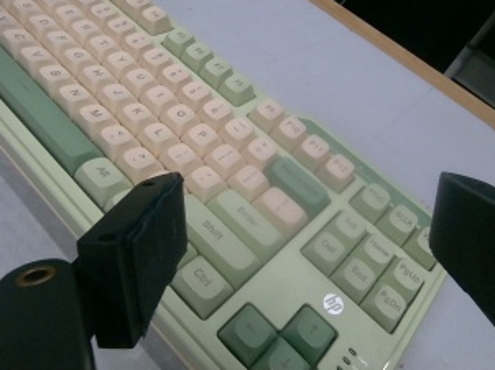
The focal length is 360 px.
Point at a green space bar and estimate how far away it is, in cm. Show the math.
Position in the image: (40, 114)
Edges: (11, 109), (36, 86)
Span in the image = √((36 − 11)² + (109 − 86)²) = 34 px
Real span ≈ 1.7 cm
Depth = focal length × real span ÷ span in the image = 360 × 1.7 ÷ 34 = 18.0 cm
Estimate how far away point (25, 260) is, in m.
0.161
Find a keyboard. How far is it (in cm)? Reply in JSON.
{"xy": [111, 102], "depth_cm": 19.8}
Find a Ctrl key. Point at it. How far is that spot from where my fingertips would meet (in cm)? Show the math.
Where the fingertips would meet: pixel (308, 205), depth ≈ 11.2 cm
Ctrl key: pixel (203, 286), depth ≈ 14.9 cm
Forward = object depth − fingertip depth = 14.9 − 11.2 = 3.7 cm
Right of the fingertips ≈ -4.1 cm
Down from the fingertips ≈ 3.7 cm
Straight-line distance = √(forward² + right² + down²) = √(3.7² + (-4.1)² + 3.7²) = 6.6 cm
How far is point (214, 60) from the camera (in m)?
0.237
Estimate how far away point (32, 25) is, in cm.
21.9
